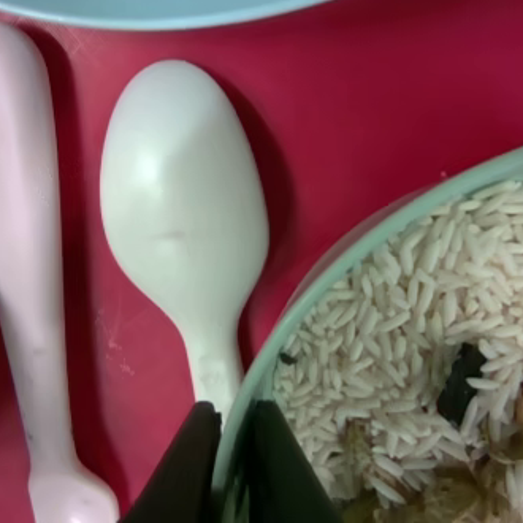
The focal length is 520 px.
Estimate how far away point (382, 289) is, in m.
0.091
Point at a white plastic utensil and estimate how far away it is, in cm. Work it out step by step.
Location: (184, 216)
Endpoints: (117, 261), (265, 219)
Apparent size = √((265 - 117)² + (261 - 219)²) = 154 px
Actual size ≈ 3.1 cm
Depth = focal length · actual size / apparent size = 520 · 3.1 / 154 = 10.5 cm
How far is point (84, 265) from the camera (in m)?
0.116
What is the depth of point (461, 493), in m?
0.092
